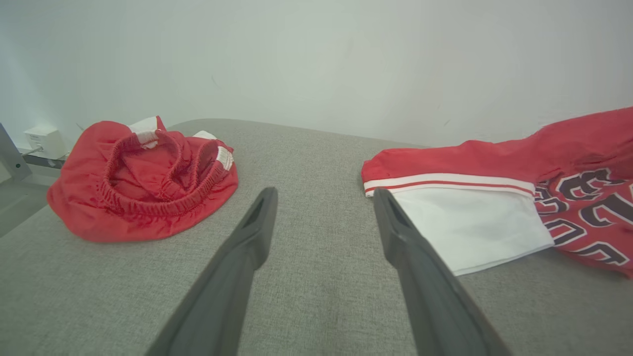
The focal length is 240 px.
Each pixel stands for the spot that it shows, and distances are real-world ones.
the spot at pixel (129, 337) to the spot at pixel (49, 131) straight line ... 960 mm.
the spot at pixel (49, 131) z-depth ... 717 mm.
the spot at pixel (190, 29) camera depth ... 545 mm.
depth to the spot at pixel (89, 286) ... 176 mm.
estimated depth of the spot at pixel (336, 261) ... 206 mm.
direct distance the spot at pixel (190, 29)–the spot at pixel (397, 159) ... 579 mm.
